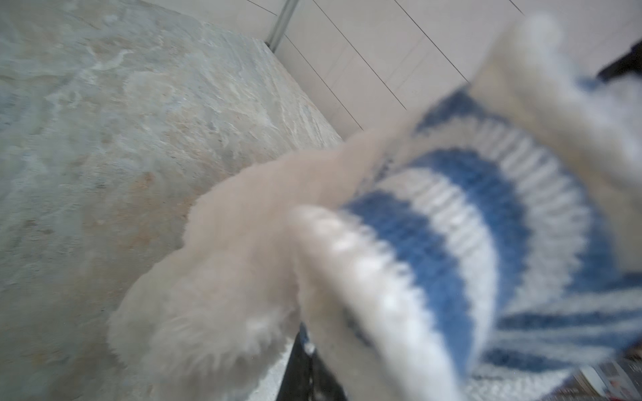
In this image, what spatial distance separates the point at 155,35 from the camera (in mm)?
420

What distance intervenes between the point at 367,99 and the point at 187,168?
0.572m

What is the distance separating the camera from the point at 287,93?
0.636m

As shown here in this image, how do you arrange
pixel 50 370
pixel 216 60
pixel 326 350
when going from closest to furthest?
pixel 326 350, pixel 50 370, pixel 216 60

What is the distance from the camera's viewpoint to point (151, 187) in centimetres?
25.8

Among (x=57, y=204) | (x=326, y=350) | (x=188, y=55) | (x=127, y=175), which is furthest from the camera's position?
(x=188, y=55)

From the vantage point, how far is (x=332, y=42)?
71.2 centimetres

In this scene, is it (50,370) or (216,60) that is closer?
(50,370)

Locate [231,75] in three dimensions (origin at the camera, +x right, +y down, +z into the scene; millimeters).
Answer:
(-203, -259, 506)

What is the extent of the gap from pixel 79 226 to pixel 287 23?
79.7cm

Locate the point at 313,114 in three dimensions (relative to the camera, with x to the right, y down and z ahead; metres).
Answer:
(-0.026, -0.233, 0.670)

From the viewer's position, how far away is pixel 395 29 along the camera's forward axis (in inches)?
24.78

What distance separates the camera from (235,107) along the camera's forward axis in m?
0.451

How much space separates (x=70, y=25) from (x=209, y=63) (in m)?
0.206

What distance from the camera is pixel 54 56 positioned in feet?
0.899

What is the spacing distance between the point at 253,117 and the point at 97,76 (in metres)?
0.235

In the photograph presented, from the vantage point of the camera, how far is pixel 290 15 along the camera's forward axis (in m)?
0.743

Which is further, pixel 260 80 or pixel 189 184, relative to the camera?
pixel 260 80

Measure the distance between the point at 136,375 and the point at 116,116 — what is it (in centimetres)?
28.3

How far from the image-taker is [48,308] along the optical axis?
0.515 feet

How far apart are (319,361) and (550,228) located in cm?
6.7

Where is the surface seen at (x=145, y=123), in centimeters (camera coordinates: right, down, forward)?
(-24.1, -9.9, 30.2)
